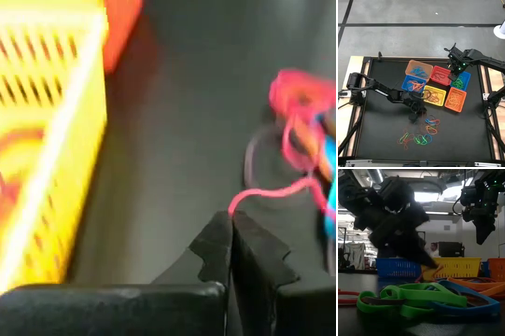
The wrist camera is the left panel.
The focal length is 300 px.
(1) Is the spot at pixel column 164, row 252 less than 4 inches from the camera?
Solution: no
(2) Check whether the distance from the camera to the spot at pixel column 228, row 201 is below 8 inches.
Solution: yes
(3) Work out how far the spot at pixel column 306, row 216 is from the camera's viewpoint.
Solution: approx. 5.5 inches
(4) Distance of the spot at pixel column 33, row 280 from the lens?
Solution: approx. 3.7 inches
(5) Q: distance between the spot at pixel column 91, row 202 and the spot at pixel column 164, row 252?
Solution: approx. 1.8 inches
